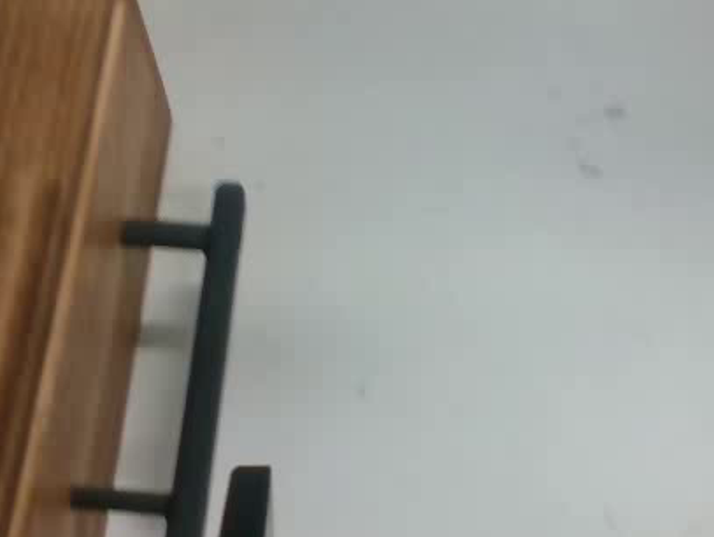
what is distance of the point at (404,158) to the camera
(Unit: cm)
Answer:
58.4 cm
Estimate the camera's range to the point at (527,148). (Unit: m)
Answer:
0.586 m
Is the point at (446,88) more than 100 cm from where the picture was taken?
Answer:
no
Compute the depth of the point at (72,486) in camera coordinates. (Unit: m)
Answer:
0.424 m
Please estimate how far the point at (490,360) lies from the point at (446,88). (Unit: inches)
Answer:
6.5 in
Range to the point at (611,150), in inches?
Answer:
23.0 in
